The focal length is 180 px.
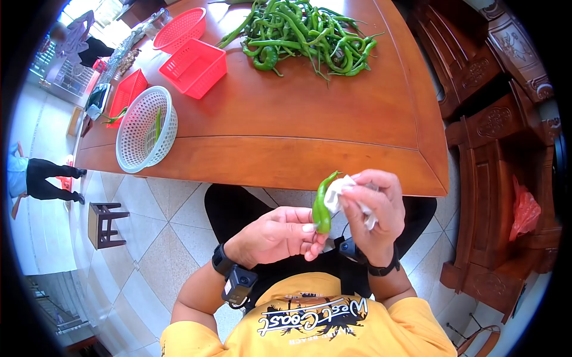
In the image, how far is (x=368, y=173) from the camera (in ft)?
0.570

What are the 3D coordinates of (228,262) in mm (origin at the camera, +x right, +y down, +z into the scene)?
(-85, 119, 234)

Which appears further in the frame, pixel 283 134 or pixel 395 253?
pixel 283 134

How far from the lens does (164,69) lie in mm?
306

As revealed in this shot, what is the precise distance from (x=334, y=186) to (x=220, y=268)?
0.200 m

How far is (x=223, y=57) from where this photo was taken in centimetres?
28.3

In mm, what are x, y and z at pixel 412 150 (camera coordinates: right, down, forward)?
(232, -53, 282)

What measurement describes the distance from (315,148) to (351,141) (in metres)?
0.064

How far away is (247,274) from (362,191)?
6.82 inches

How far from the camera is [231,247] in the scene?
238 mm

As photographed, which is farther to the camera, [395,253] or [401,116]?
[401,116]

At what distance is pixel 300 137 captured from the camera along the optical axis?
30.1cm

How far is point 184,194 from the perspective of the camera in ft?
2.915

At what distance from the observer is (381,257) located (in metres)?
0.208

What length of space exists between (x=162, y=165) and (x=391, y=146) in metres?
0.455

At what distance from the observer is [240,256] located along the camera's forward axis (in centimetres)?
23.5

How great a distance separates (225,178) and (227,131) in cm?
8.6

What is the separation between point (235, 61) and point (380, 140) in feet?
1.133

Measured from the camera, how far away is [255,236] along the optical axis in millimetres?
214

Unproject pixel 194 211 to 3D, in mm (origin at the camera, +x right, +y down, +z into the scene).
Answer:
(-497, 176, 872)
